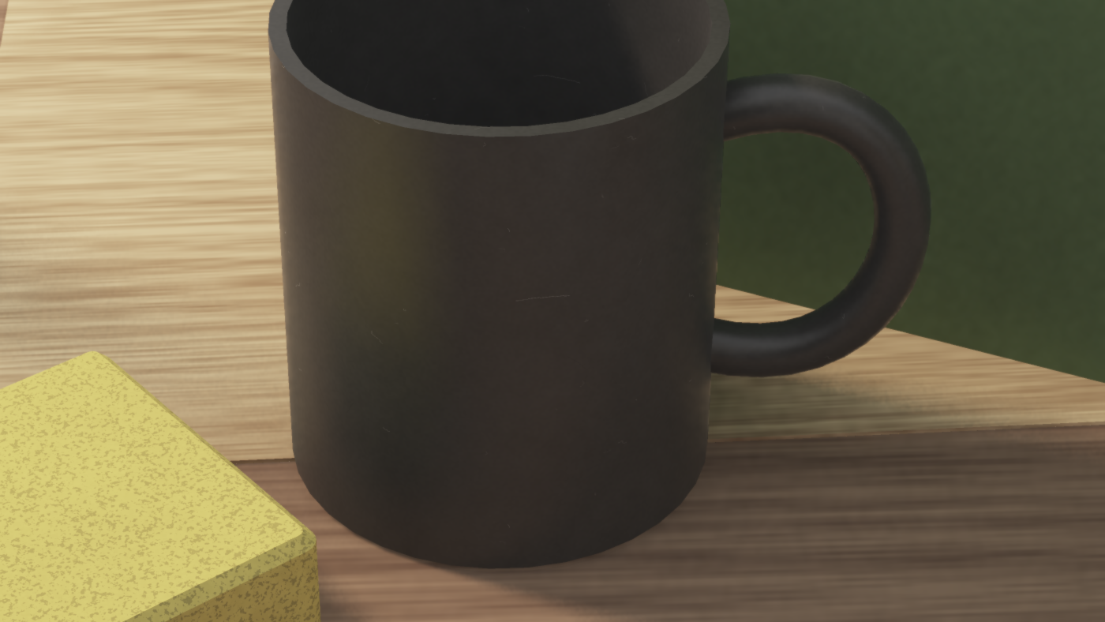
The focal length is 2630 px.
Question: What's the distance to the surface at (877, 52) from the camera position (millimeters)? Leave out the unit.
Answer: 484

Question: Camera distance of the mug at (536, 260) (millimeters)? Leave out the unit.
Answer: 420

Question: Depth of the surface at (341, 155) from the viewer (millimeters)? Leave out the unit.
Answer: 418

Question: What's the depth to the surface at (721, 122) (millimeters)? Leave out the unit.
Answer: 438

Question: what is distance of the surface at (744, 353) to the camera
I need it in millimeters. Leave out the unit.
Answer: 469

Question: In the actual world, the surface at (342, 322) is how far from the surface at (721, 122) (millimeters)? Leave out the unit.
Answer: 71

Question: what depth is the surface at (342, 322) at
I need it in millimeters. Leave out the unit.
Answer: 438

